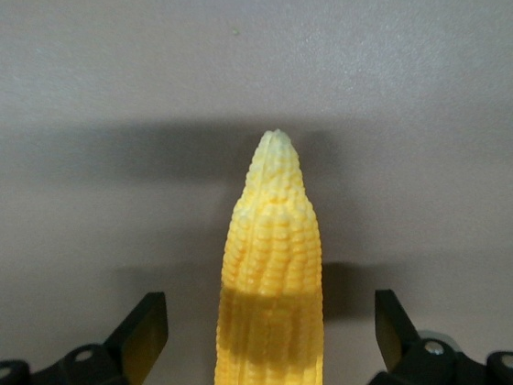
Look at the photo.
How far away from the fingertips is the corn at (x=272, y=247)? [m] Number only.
0.042
